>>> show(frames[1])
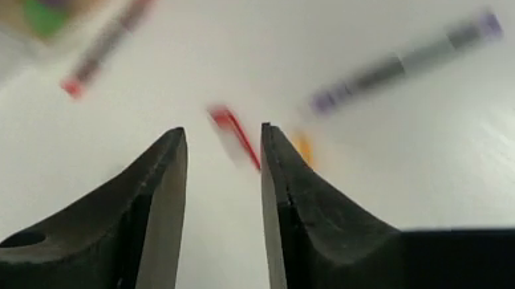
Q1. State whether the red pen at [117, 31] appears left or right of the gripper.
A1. left

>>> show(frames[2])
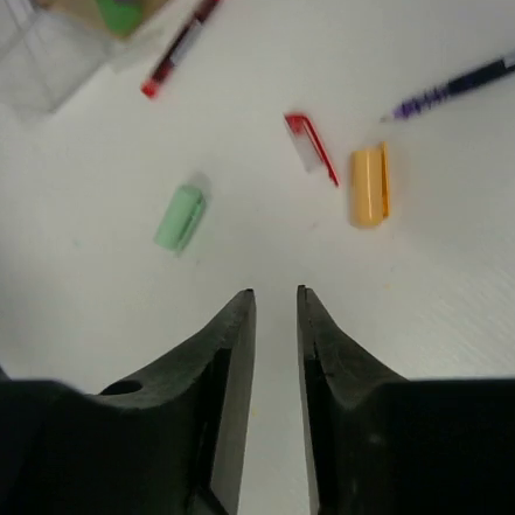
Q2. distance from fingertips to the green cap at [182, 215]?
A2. 14.9 cm

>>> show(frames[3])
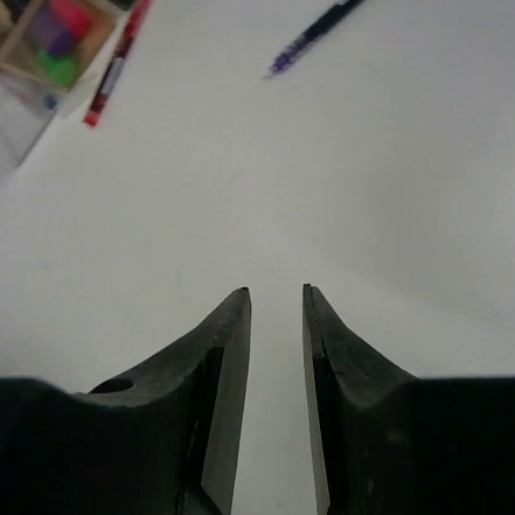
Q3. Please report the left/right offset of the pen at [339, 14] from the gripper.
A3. right by 3.5 cm

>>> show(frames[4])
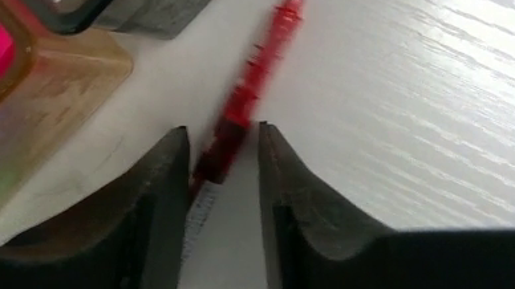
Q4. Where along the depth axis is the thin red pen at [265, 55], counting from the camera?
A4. 15.3 cm

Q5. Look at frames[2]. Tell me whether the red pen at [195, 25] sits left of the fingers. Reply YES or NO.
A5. YES

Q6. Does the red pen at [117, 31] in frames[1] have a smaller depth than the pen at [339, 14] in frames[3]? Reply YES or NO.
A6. NO

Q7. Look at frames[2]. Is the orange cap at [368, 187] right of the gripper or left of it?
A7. right

